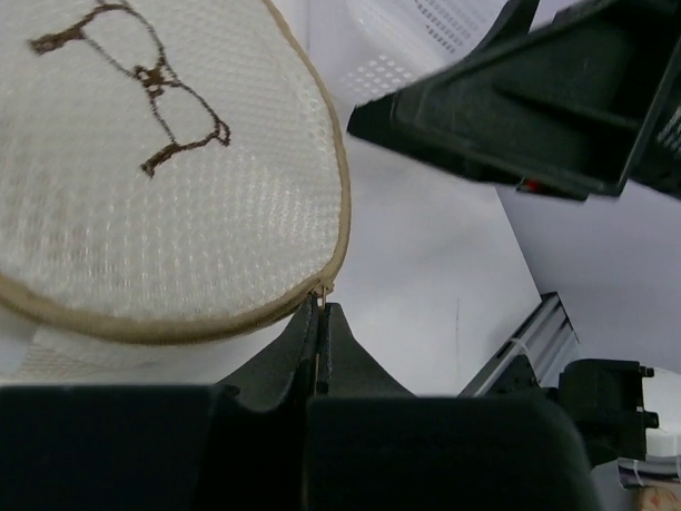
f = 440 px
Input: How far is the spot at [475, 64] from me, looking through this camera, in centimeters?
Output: Approx. 14.1 centimeters
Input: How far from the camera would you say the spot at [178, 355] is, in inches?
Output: Approx. 11.0 inches
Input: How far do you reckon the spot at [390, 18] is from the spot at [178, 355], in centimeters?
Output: Approx. 50.9 centimeters
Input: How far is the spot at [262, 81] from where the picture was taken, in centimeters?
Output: Approx. 17.3 centimeters
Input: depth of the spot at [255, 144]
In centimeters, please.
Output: Approx. 16.3 centimeters
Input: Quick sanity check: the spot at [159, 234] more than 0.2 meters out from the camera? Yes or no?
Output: No
